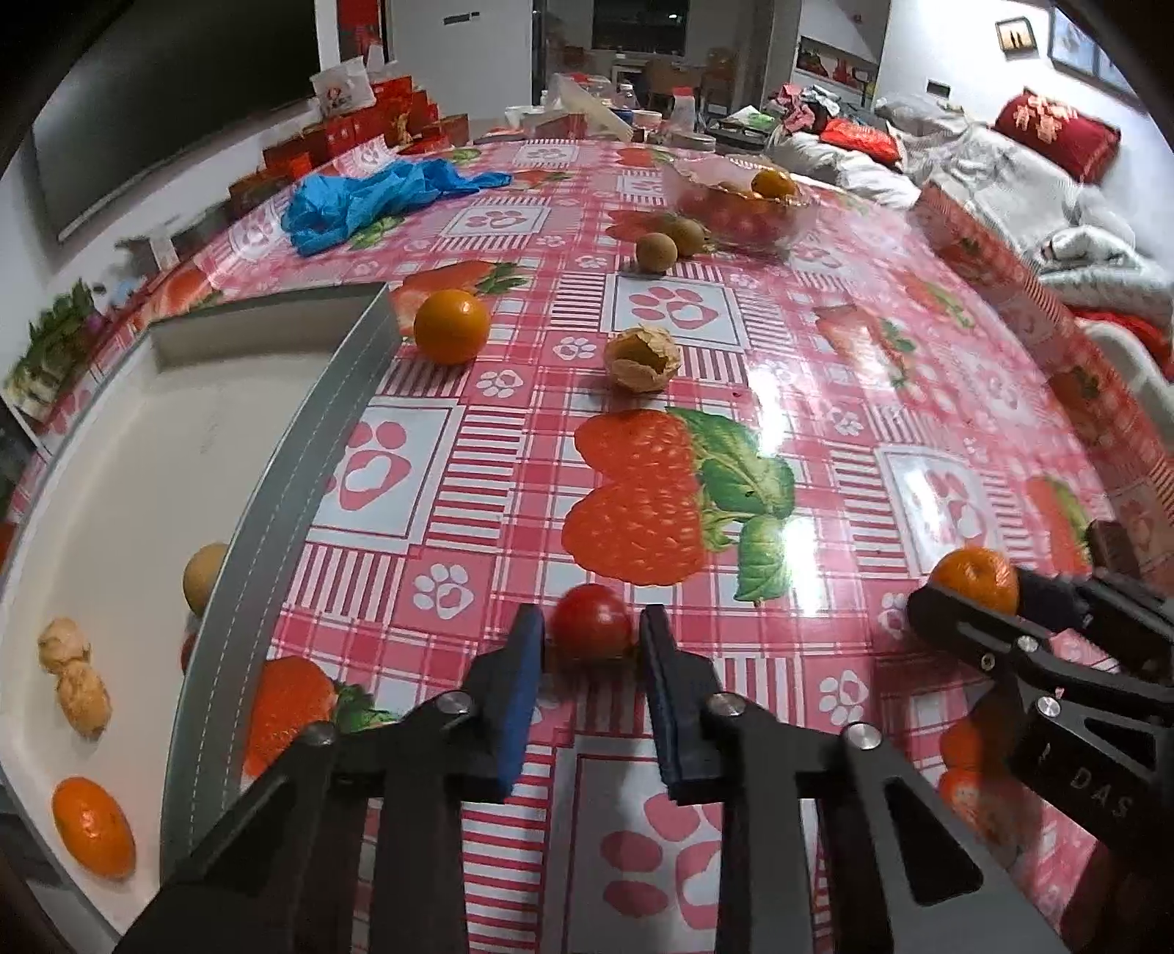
Roughly where is the tangerine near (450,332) relative to the camera, in cm? Use x forward, y left, z up for the axes and give x, y, z.
(17.2, 5.8, 7.0)
Using the camera axes x forward, y left, z up, what are the x, y, z coordinates of the cracked tan shell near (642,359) in cm?
(17.1, -2.0, 5.6)
